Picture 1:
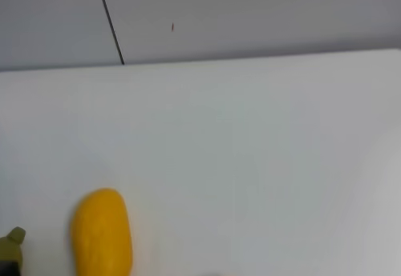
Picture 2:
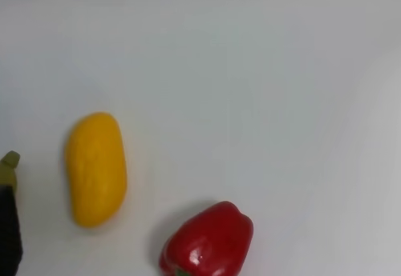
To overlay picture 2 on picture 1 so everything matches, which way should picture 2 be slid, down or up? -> down
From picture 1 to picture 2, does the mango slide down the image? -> no
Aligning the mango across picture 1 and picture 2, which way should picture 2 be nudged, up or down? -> down
